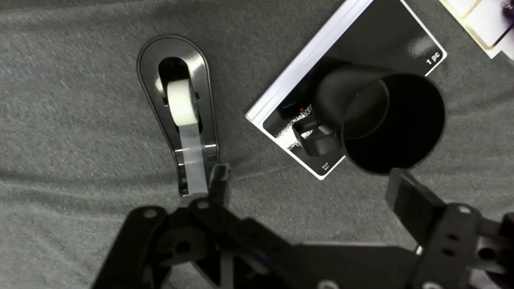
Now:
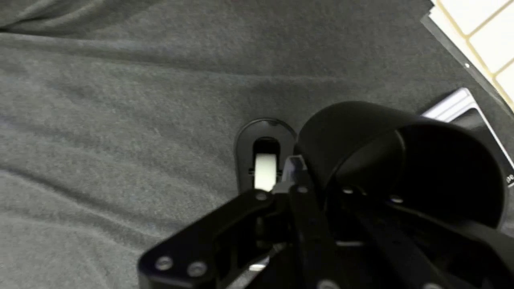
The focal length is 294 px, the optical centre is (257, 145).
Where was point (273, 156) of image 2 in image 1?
[184, 78]
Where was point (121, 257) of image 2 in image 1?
[71, 227]
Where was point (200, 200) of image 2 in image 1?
[134, 150]
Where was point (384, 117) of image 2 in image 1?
moved
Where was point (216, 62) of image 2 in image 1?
out of view
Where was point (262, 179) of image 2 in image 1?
[178, 104]
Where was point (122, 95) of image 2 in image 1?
[13, 51]
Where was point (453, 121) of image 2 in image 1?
[369, 7]
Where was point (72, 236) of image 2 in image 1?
[12, 218]
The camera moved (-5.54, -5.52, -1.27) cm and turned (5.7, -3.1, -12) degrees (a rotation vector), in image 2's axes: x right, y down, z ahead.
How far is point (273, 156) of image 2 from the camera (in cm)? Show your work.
Same point in image 1: (184, 78)
Lens distortion: small
Corrected for the turn = (184, 78) rotated by (-5.7, 3.1, 12) degrees = (214, 97)
Shift in x = 214 - 273 = -59 px
Pixels from centre = 214 - 257 = -43 px
Depth = (focal length * move right - pixels from centre * move ahead) / shift = (294 * (-5.54) - (-43) * (-1.27)) / (-59) = (-1628.76 - 54.61) / (-59) = -1683.37 / (-59) = 28.5 cm
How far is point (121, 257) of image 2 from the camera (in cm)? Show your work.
Same point in image 1: (71, 227)
Lens distortion: small
Corrected for the turn = (71, 227) rotated by (-5.7, 3.1, 12) degrees = (72, 217)
Shift in x = 72 - 121 = -49 px
Pixels from centre = 72 - 257 = -185 px
Depth = (focal length * move right - pixels from centre * move ahead) / shift = (294 * (-5.54) - (-185) * (-1.27)) / (-49) = (-1628.76 - 234.95) / (-49) = -1863.71 / (-49) = 38.0 cm
